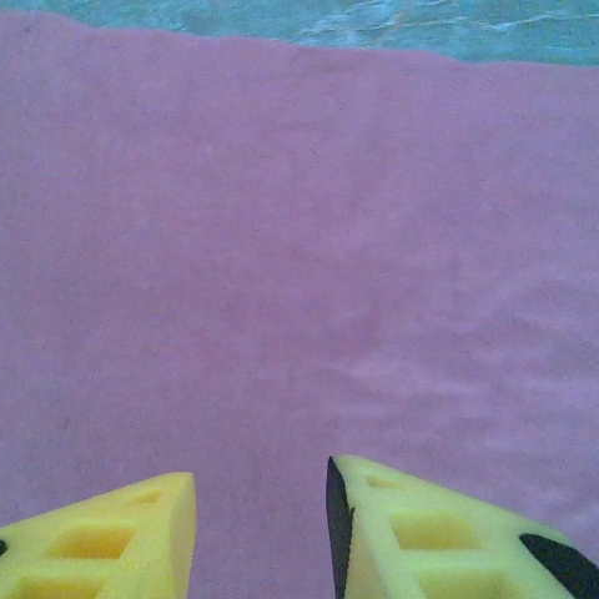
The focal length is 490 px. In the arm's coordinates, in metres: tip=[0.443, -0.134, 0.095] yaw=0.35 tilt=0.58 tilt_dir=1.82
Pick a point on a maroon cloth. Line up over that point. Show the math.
Maroon cloth: pixel (230, 261)
Where the gripper would land: (248, 427)
Offset right in the image ~ -0.005 m
Offset up in the image ~ 0.058 m
Image right, in the arm's axes = (cos(yaw), sin(yaw)) = (cos(0.35), sin(0.35)) = (0.939, 0.343)
Image up, in the arm's axes = (-sin(yaw), cos(yaw)) = (-0.343, 0.939)
Move = offset right * image right + offset up * image up = -0.005 * (0.939, 0.343) + 0.058 * (-0.343, 0.939) = (-0.025, 0.053) m
New position = tip + move = (0.443, -0.134) + (-0.025, 0.053) = (0.418, -0.081) m
Distance to move = sqrt((-0.025)**2 + 0.053**2) = 0.059 m
Lined up already (within 0.02 m)? 0.059 >= 0.02, so no
